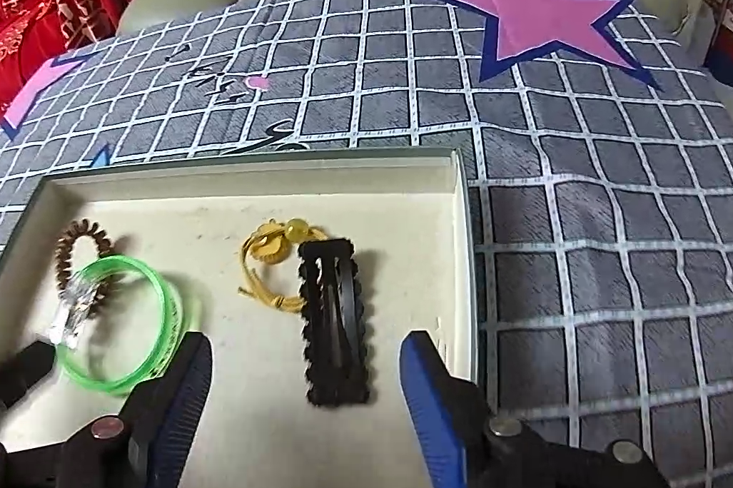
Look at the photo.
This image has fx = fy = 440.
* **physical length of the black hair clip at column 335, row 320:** 7.9 cm
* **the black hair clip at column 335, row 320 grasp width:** 2.8 cm
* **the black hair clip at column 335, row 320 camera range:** 19.9 cm
